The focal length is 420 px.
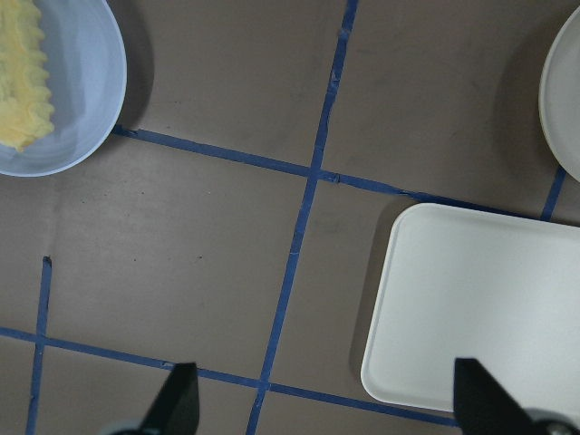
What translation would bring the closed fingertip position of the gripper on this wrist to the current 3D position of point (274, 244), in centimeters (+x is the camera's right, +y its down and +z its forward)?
(-3.0, -3.0, 26.9)

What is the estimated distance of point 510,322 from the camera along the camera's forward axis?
1.455ft

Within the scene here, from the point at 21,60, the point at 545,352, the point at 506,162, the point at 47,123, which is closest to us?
the point at 21,60

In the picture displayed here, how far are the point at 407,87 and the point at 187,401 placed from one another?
0.351 m

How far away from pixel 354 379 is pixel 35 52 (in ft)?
1.442

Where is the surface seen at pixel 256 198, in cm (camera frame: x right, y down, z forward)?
(-3.5, -1.9, 41.9)

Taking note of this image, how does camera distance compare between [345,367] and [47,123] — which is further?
[345,367]

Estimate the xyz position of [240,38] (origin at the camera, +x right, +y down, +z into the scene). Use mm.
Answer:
(-47, -165, 389)

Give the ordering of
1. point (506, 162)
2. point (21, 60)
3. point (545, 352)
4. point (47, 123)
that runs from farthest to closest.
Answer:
1. point (545, 352)
2. point (506, 162)
3. point (47, 123)
4. point (21, 60)

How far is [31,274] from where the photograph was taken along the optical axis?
1.431 ft

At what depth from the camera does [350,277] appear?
1.430 feet

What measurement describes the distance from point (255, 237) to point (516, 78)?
0.293 m

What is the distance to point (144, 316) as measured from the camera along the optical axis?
0.445 meters

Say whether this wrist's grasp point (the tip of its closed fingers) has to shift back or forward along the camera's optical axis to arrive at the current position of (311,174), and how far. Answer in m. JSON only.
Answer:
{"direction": "forward", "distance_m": 0.254}

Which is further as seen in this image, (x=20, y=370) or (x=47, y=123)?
(x=20, y=370)

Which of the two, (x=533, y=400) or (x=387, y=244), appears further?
(x=533, y=400)

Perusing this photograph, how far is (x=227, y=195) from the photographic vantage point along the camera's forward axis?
0.419m

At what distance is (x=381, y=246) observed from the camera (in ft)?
1.408

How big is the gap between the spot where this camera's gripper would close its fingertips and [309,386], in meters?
0.327

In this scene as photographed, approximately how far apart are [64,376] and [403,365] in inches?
14.54

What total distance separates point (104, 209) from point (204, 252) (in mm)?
108

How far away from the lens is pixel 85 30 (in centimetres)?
38.5

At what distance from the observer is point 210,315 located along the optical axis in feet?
1.459

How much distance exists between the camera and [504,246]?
0.427 meters

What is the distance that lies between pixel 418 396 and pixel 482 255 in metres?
0.170

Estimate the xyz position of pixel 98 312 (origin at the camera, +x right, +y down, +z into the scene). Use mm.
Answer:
(-204, 100, 444)

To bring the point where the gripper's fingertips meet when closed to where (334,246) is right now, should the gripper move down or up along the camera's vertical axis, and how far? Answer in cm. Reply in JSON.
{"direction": "up", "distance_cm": 2.8}
